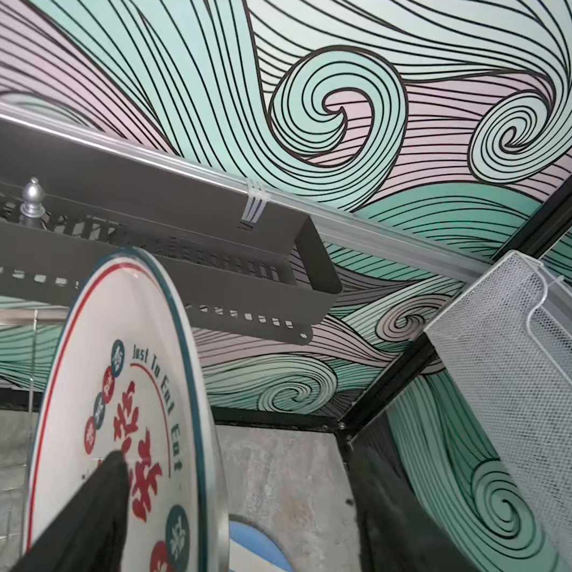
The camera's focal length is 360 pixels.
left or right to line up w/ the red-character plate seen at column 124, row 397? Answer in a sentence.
In the photo, the red-character plate seen at column 124, row 397 is found to the left of the gripper.
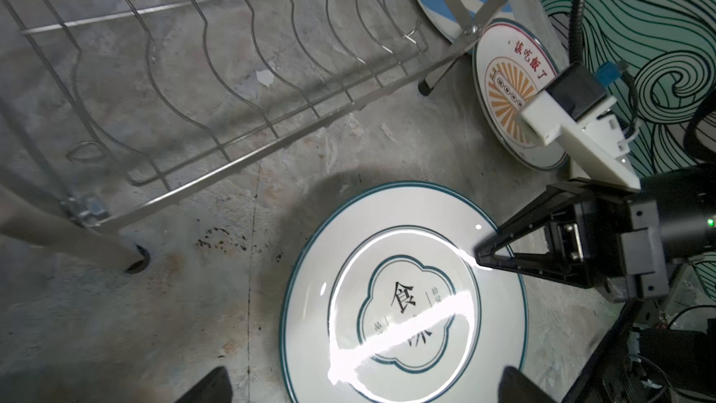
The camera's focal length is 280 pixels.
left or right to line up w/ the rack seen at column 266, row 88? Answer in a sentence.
In the photo, the rack seen at column 266, row 88 is found to the left of the gripper.
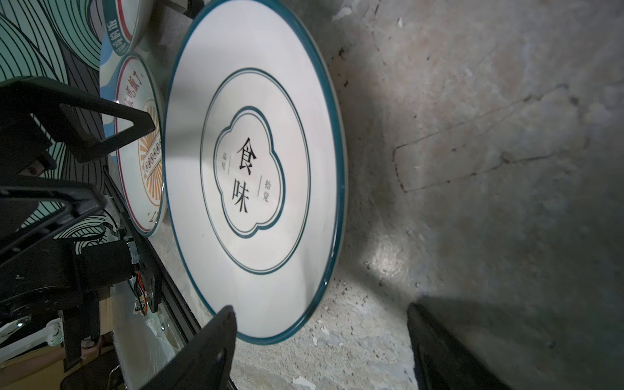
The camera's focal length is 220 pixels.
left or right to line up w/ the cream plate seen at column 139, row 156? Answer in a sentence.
In the photo, the cream plate seen at column 139, row 156 is found to the left of the gripper.
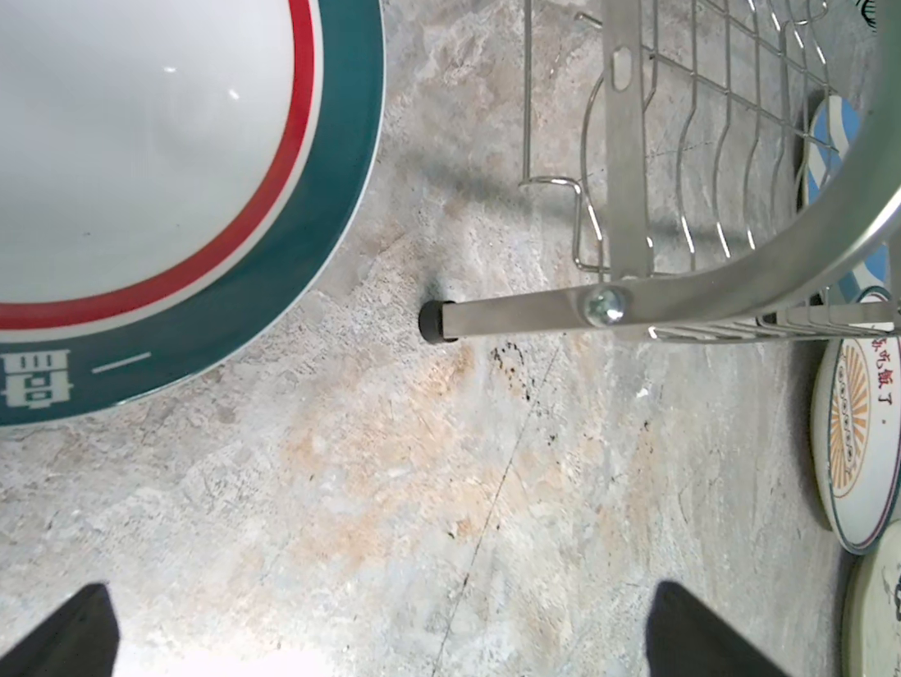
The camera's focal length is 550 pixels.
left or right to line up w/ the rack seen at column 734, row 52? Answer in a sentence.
In the photo, the rack seen at column 734, row 52 is found to the right of the gripper.
